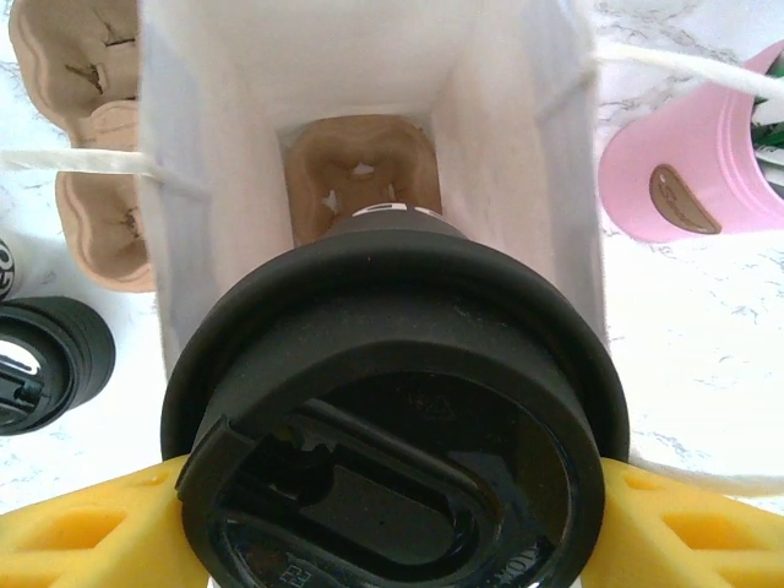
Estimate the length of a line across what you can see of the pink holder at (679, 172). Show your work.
Real size ≈ 8.9 cm
Edge pixels: (680, 99), (695, 235)
Apparent size = sqrt((695 - 680)^2 + (235 - 99)^2) = 137 px
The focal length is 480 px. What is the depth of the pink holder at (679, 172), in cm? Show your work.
Depth = focal length * real size / apparent size = 480 * 8.9 / 137 = 31.2 cm
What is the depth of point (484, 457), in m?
0.08
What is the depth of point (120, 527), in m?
0.07
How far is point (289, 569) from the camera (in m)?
0.08
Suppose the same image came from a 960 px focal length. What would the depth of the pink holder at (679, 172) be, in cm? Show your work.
Depth = focal length * real size / apparent size = 960 * 8.9 / 137 = 62.4 cm
